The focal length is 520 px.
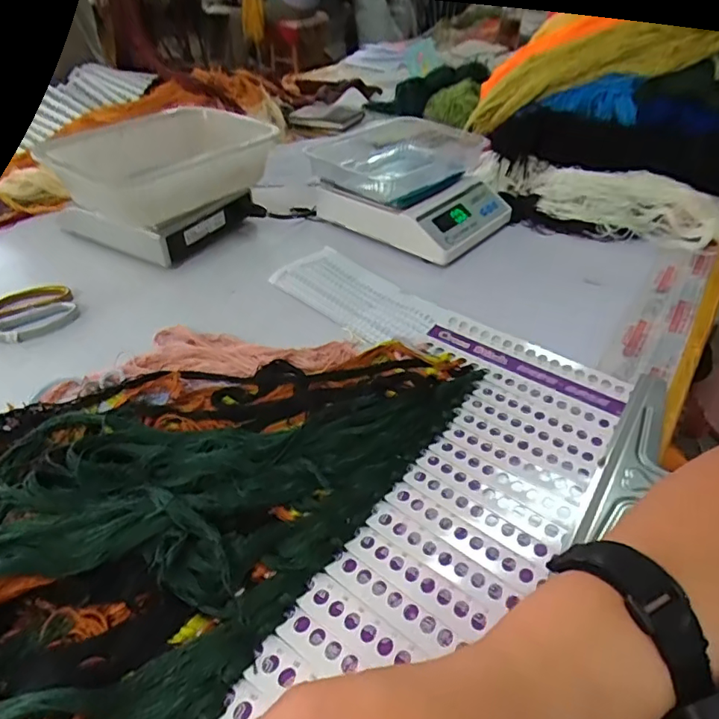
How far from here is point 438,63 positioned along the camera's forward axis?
48.58 inches

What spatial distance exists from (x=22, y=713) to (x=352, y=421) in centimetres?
28.8

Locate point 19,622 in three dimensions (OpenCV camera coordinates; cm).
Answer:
(-22.0, 17.0, 33.7)

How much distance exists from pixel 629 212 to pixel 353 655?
29.72 inches

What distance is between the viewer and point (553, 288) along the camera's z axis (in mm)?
824

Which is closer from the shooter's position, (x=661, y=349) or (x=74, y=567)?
(x=74, y=567)

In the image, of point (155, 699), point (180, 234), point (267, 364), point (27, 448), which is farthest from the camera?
point (180, 234)

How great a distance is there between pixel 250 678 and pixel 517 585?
19.1 centimetres

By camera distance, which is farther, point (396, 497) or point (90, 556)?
point (396, 497)

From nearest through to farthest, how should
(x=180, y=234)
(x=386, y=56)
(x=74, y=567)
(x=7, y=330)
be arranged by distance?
(x=74, y=567) < (x=7, y=330) < (x=180, y=234) < (x=386, y=56)

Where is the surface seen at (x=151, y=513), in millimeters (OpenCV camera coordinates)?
(-149, 110, 374)

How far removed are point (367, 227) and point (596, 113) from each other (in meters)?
0.451

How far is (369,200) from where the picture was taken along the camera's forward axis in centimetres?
72.8

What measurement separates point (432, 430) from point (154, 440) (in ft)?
0.803

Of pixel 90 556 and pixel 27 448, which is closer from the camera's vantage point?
pixel 90 556

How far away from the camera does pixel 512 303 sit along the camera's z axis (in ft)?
2.817

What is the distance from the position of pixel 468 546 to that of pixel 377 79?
1.646 meters

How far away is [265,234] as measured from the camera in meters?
0.795

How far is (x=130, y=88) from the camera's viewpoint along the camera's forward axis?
1.024 meters

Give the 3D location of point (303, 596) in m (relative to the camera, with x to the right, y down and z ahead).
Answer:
(-0.039, 0.165, 0.363)

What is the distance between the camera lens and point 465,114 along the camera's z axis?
44.20 inches

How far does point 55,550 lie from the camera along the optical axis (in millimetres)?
354

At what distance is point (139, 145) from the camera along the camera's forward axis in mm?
760
